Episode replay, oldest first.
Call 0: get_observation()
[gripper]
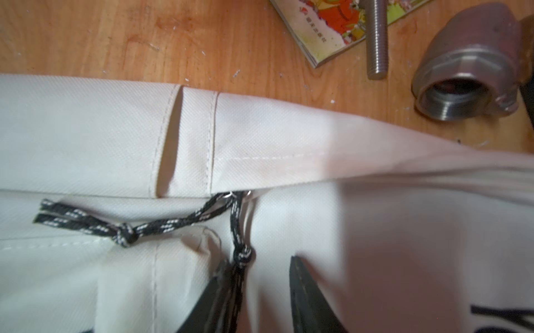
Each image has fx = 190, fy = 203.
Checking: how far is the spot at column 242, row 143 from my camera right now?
0.093 m
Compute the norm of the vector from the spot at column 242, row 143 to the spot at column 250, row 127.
0.009 m
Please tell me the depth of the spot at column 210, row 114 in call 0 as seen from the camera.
0.097 m
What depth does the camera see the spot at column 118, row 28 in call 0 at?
0.123 m
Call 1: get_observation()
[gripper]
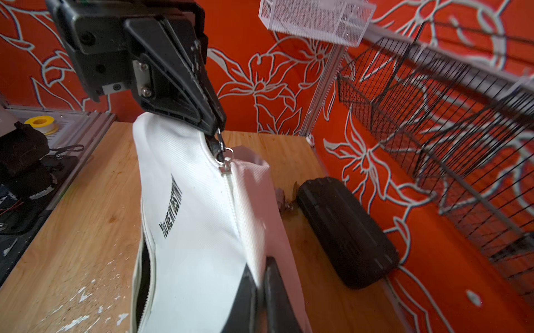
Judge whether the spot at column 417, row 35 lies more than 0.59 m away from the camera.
nope
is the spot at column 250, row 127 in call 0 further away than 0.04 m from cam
yep
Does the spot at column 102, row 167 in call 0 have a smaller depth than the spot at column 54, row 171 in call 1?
yep
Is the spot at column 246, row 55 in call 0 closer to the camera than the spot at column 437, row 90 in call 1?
yep
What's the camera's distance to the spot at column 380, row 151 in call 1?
0.488 m
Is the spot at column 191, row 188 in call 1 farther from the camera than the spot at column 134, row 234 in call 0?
yep
